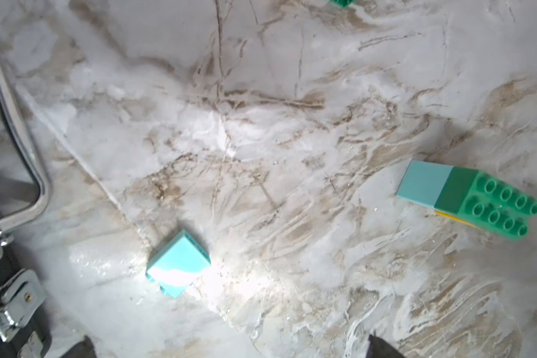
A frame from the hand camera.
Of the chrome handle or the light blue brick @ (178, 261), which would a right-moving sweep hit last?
the light blue brick
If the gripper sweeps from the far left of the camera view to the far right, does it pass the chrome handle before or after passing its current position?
before
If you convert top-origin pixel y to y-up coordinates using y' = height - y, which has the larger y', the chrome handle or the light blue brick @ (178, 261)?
the chrome handle
